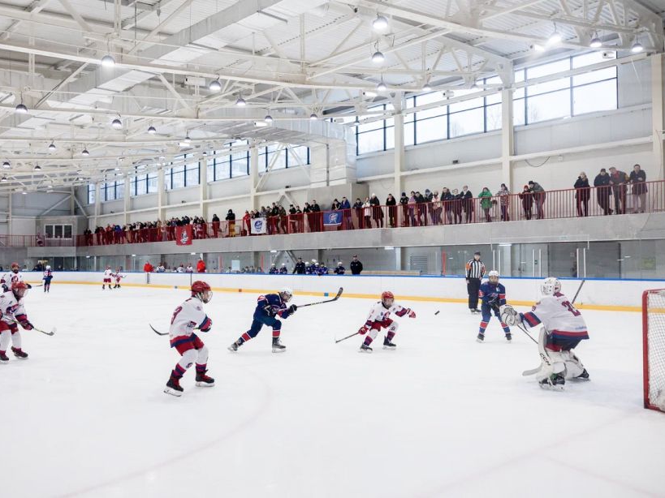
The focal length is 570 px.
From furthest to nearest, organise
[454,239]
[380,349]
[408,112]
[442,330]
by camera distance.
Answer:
1. [408,112]
2. [454,239]
3. [442,330]
4. [380,349]

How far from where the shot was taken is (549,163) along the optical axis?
2052 centimetres

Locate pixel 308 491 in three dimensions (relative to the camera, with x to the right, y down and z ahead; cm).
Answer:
(-13, 132, 308)

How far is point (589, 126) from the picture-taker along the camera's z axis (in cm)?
1980

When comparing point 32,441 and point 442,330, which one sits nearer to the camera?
point 32,441

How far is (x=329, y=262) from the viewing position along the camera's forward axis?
84.2 feet

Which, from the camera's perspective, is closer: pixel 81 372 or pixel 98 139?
pixel 81 372

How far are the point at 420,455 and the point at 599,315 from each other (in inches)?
395

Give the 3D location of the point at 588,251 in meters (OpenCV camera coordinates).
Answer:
(7.42, 0.08, 16.72)

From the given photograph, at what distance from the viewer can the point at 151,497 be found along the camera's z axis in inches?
118

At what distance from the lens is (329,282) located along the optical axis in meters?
19.5

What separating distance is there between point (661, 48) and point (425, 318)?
12.2 m

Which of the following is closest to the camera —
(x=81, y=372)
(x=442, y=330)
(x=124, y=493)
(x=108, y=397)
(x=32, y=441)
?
(x=124, y=493)

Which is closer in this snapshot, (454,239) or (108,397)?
(108,397)

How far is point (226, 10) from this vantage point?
35.8 ft

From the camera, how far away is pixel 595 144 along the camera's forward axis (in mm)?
19421

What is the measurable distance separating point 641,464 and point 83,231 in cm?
4734

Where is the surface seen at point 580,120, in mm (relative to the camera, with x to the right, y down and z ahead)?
(8599, -4471, 20009)

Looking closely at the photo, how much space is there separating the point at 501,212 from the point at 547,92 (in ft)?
18.2

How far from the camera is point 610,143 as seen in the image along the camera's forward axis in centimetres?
1908

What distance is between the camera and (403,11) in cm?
1051

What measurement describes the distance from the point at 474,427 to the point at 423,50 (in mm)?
14506

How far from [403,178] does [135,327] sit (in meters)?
16.2
